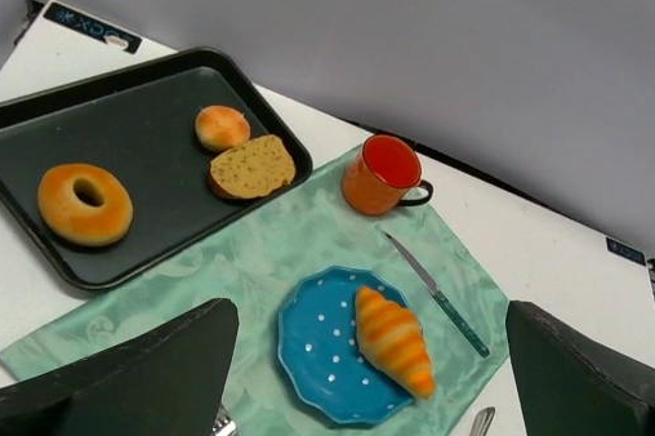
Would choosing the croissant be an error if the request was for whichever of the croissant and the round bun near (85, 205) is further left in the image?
Yes.
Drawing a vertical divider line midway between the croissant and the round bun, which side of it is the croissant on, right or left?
Right.
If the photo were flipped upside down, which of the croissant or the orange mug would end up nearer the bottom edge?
The orange mug.
